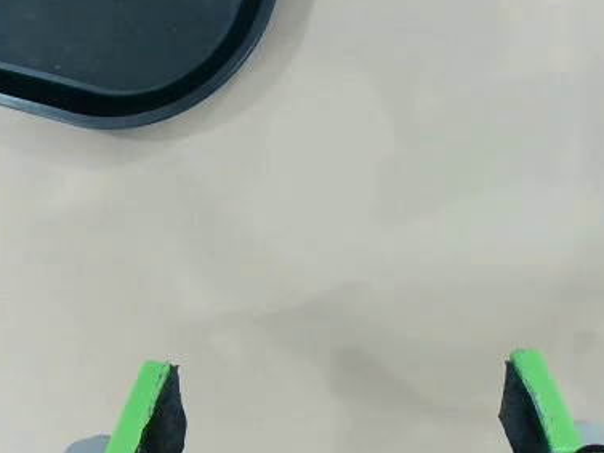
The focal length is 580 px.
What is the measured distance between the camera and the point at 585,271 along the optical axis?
21.5 cm

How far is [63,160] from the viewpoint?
213 mm

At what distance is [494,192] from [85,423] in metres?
0.19

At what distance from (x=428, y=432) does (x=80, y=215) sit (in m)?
0.16

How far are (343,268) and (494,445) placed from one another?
0.10 meters

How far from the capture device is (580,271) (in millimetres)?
215

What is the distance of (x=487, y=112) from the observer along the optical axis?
21.3 cm

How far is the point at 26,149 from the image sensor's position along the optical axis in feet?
0.70

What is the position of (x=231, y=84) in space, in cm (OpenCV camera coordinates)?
(-2.7, -5.3, 21.2)

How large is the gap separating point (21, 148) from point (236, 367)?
0.12m

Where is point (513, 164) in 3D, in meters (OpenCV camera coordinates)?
(0.082, -0.024, 0.214)

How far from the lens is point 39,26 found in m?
0.21

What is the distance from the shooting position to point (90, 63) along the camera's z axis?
0.682 feet

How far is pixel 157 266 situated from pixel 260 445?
80 millimetres

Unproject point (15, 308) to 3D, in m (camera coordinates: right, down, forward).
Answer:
(-0.116, 0.033, 0.215)

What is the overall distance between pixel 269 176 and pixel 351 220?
0.112 ft

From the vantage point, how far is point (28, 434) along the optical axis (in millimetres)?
217

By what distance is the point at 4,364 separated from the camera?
215 mm
